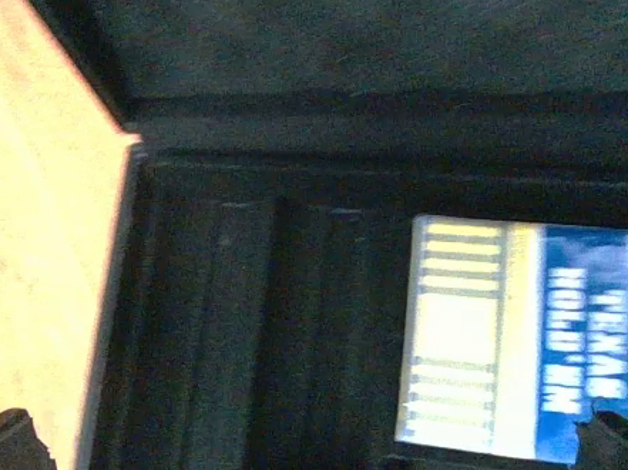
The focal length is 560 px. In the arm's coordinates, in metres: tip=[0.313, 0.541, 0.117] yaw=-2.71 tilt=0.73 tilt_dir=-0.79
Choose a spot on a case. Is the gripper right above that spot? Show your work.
Case: pixel (332, 71)
Where the gripper would land: (383, 410)
Error right in the image ≈ -0.009 m
Error up in the image ≈ 0.098 m
Image right, in the arm's axes = (cos(yaw), sin(yaw)) = (cos(-2.71), sin(-2.71)) = (-0.908, -0.418)
Image up, in the arm's axes = (-sin(yaw), cos(yaw)) = (0.418, -0.908)
Move = error right × image right + error up × image up = -0.009 × (-0.908, -0.418) + 0.098 × (0.418, -0.908) = (0.049, -0.085) m
Target = tip + move = (0.313, 0.541) + (0.049, -0.085) = (0.362, 0.456) m
Length of the move = √(0.049² + (-0.085)²) = 0.098 m
Lined up (within 0.02 m)? 0.098 ≥ 0.02, so no
